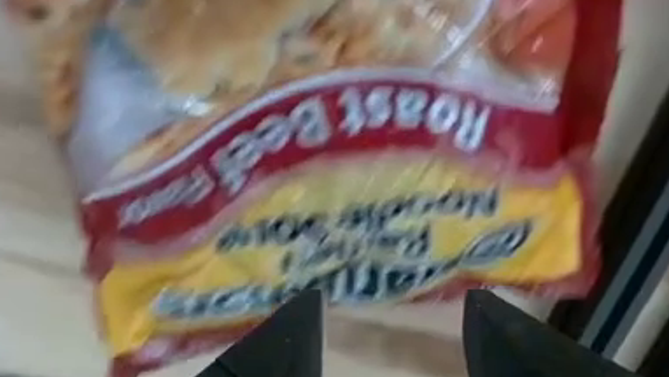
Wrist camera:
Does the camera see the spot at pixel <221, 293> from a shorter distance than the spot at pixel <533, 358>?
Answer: nope
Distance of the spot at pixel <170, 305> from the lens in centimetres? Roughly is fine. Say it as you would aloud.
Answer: fifteen centimetres
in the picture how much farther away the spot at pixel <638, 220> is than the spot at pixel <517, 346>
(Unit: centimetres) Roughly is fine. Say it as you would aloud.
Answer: twelve centimetres
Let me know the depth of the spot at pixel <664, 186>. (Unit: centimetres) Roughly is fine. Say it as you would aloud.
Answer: nineteen centimetres
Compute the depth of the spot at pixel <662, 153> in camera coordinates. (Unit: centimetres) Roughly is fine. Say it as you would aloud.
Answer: nineteen centimetres
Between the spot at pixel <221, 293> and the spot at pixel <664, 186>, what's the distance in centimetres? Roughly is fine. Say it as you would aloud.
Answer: fifteen centimetres
